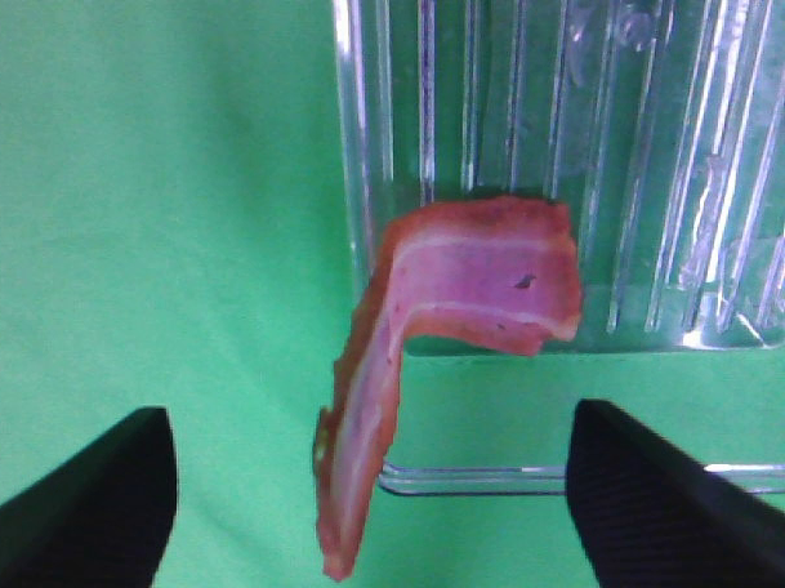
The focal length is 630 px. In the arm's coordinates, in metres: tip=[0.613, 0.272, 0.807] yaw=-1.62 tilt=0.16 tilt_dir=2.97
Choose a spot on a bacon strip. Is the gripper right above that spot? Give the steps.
Bacon strip: pixel (480, 271)
Where the gripper would land: (369, 448)
Gap right in the picture: about 0.031 m
Gap up in the picture: about 0.002 m
Picture right, in the arm's axes = (cos(yaw), sin(yaw)) = (cos(-1.62), sin(-1.62)) = (-0.049, -0.999)
Picture up, in the arm's axes = (-sin(yaw), cos(yaw)) = (0.999, -0.049)
Move = gap right * picture right + gap up * picture up = 0.031 * (-0.049, -0.999) + 0.002 * (0.999, -0.049) = (0.000, -0.031) m
Goal = tip + move = (0.613, 0.272) + (0.000, -0.031) = (0.613, 0.241) m
Length of the move = sqrt(0.000^2 + (-0.031)^2) = 0.031 m
Lined up (within 0.02 m)? 0.031 >= 0.02, so no
